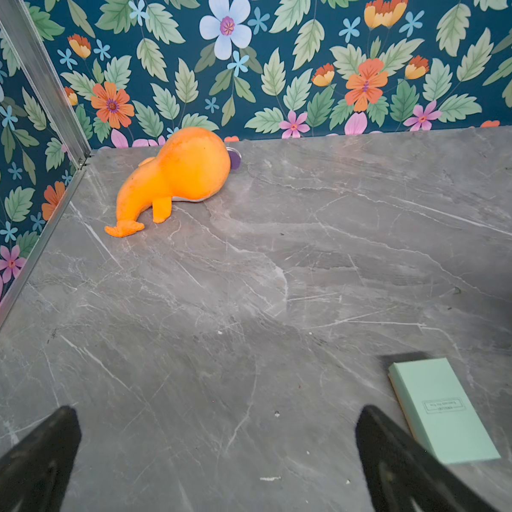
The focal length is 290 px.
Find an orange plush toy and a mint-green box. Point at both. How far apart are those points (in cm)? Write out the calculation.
Orange plush toy: at (186, 173), depth ~ 43.5 cm
Mint-green box: at (447, 429), depth ~ 24.8 cm
Difference across the image ~ 35.7 cm
Depth difference = 43.5 - 24.8 = 18.7 cm
Distance = sqrt(difference across the image**2 + depth difference**2) = sqrt(35.7**2 + 18.7**2) = 40.3 cm
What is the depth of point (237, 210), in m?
0.469
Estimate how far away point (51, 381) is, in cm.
33.5
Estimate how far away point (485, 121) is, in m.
0.531
